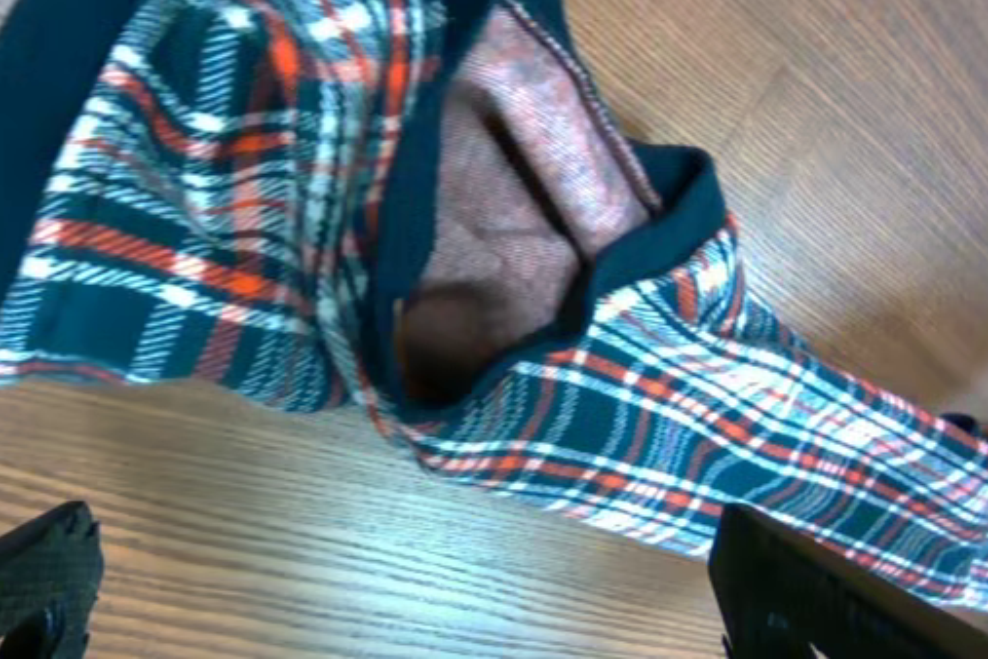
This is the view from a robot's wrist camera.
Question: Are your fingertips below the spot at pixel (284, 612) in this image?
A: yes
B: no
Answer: B: no

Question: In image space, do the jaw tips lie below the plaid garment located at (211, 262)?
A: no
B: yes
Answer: B: yes

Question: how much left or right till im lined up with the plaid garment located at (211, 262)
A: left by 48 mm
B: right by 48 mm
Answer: A: left by 48 mm

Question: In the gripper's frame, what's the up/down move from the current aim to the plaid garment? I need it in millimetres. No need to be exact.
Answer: up by 15 mm

